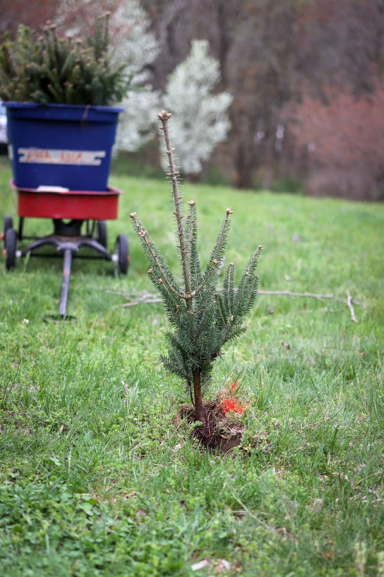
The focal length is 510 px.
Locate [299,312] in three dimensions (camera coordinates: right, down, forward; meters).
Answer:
(0.88, 0.20, 4.23)

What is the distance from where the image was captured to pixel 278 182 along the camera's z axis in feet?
101

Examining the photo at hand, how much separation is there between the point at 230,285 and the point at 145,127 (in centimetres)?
2240

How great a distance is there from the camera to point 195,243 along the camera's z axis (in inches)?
88.0

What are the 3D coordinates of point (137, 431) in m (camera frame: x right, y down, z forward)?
(-0.25, 0.67, 2.40)

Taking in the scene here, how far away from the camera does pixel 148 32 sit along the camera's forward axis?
2381 centimetres

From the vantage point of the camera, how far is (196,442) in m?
2.33

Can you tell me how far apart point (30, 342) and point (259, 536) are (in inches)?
77.4

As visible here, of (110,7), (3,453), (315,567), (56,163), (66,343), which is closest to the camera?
(315,567)

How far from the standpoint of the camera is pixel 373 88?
73.2 feet

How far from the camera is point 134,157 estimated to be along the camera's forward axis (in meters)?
31.7

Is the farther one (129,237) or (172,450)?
(129,237)

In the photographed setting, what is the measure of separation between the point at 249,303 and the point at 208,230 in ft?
17.5

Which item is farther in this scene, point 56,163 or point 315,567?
point 56,163

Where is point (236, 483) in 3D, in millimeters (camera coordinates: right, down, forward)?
(179, 783, 2066)

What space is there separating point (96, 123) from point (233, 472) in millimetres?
3303

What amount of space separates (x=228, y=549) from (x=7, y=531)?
76 cm

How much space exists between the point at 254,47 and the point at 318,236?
19.7 m

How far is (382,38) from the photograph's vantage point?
21141mm

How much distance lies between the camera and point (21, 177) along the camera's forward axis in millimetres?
4465

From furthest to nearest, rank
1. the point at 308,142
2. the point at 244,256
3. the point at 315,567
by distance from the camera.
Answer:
the point at 308,142
the point at 244,256
the point at 315,567

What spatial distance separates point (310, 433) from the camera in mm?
2424
